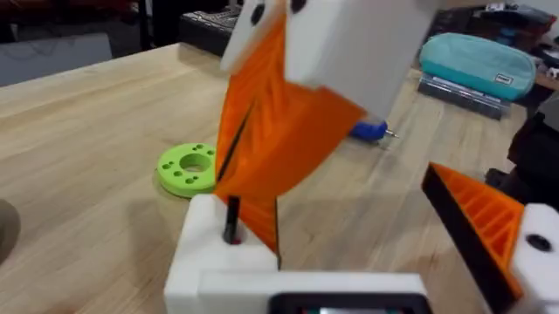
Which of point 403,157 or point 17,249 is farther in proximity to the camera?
point 403,157

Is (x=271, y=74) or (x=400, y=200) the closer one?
(x=271, y=74)

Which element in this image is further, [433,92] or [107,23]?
[107,23]

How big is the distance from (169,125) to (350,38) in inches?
16.98

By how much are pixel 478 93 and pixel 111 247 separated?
774 millimetres

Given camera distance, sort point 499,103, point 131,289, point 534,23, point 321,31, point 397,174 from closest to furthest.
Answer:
point 321,31, point 131,289, point 397,174, point 499,103, point 534,23

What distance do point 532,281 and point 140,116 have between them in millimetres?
507

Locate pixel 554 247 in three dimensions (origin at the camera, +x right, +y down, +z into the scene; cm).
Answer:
(7.7, 2.4, 8.9)

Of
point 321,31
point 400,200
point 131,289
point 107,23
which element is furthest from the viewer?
point 107,23

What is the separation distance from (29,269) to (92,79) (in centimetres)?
38.2

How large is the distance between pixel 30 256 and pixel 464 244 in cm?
34.6

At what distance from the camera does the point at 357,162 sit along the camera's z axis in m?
0.49

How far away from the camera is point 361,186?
446mm

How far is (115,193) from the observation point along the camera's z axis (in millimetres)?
365

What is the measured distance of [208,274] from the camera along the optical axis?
0.10 m

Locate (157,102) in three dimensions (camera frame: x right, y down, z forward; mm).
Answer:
(-201, -97, 535)

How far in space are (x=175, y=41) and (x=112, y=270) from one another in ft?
8.75

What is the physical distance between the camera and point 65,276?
281mm

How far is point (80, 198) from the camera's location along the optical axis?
351mm

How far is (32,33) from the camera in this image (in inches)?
51.34

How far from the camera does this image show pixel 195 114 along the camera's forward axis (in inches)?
20.61

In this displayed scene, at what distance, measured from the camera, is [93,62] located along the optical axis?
4.621 ft

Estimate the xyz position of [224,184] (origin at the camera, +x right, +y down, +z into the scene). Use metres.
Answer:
(-0.022, 0.010, 0.133)
